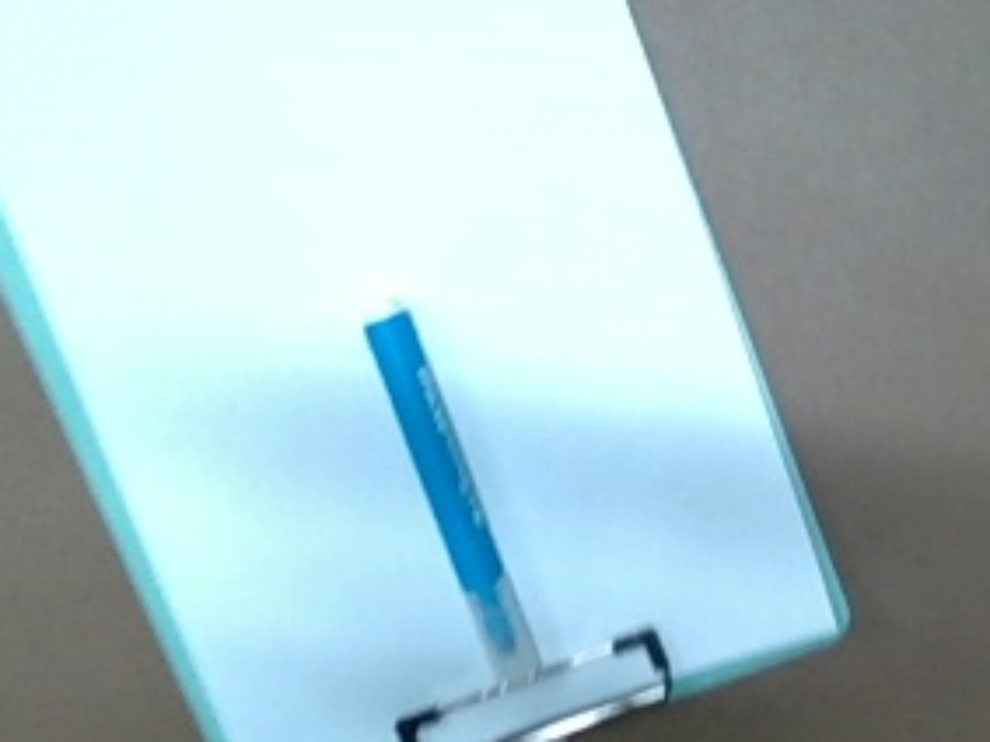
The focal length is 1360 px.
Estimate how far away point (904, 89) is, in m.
0.423
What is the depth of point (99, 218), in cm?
43.7
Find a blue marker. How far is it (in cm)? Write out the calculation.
Position in the image: (418, 404)
Edge pixels: (385, 315), (521, 679)
Size in pixels = sqrt((521 - 385)^2 + (679 - 315)^2) = 389 px
Physical size: about 12.9 cm
Depth = focal length * physical size / size in pixels = 1360 * 12.9 / 389 = 45.1 cm
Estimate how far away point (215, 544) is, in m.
0.456
